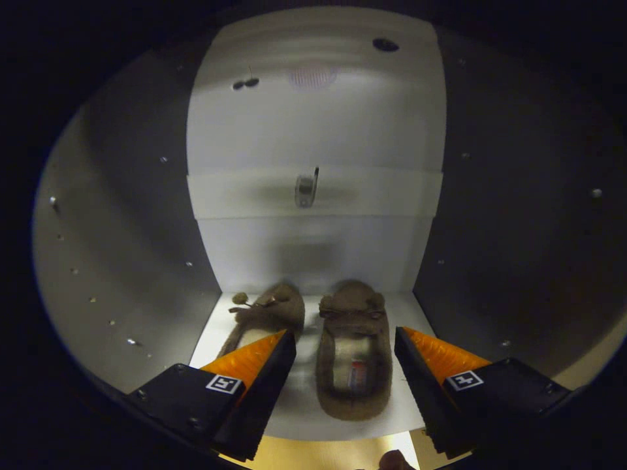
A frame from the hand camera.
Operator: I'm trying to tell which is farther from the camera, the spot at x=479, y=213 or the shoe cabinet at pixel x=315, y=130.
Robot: Probably the shoe cabinet at pixel x=315, y=130.
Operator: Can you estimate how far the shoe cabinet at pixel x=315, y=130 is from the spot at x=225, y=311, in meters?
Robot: Approximately 0.322m.
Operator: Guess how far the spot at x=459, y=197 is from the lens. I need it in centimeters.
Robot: Its depth is about 19.6cm.
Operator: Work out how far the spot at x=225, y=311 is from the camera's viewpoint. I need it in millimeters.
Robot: That's 308mm.
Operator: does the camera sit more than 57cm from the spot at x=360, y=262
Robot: Nope.
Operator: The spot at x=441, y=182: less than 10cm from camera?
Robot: Nope.
